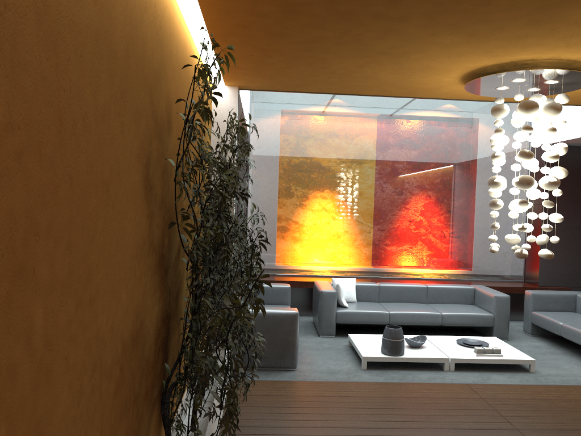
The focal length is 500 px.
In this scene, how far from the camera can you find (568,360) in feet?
20.9

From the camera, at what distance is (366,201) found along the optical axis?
8809 mm

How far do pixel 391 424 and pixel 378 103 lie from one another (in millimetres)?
5897

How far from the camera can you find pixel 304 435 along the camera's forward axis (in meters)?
4.02

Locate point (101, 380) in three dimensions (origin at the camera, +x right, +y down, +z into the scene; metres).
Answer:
(-0.66, 0.56, 1.75)

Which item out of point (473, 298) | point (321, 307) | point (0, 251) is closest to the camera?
point (0, 251)

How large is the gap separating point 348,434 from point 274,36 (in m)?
3.10

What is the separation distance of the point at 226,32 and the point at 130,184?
1.79 m

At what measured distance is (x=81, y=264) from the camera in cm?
152

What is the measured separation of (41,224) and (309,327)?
6.61 metres

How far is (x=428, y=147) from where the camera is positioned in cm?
884

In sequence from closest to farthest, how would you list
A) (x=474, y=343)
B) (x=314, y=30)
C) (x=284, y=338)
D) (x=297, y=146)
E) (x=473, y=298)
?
1. (x=314, y=30)
2. (x=284, y=338)
3. (x=474, y=343)
4. (x=473, y=298)
5. (x=297, y=146)

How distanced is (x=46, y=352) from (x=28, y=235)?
0.33 m

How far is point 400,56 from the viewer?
383cm

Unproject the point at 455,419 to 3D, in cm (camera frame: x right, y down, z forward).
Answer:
(145, 177, 441)

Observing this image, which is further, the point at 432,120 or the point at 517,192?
the point at 432,120

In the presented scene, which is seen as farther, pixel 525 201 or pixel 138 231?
pixel 525 201

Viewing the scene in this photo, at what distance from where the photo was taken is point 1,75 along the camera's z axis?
1.03 meters

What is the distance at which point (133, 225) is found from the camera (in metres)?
2.11

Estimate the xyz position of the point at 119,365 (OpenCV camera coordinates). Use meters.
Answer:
(-0.67, 0.58, 1.97)

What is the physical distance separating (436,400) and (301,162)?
489cm

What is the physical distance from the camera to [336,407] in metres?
4.59

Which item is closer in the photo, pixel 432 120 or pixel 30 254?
pixel 30 254
